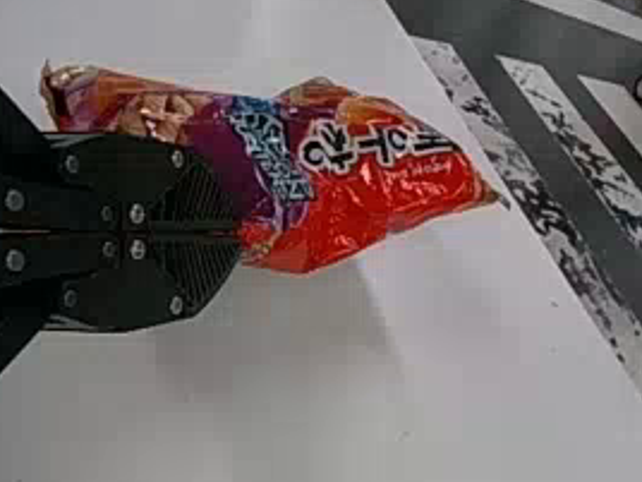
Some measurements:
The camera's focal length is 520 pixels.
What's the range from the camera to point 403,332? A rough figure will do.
32 centimeters
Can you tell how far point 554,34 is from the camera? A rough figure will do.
322 centimeters
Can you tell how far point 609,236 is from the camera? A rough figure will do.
197 centimeters
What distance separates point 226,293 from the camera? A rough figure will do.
30 centimeters
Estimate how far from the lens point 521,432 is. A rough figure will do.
31 centimeters
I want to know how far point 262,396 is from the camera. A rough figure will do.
27 centimeters
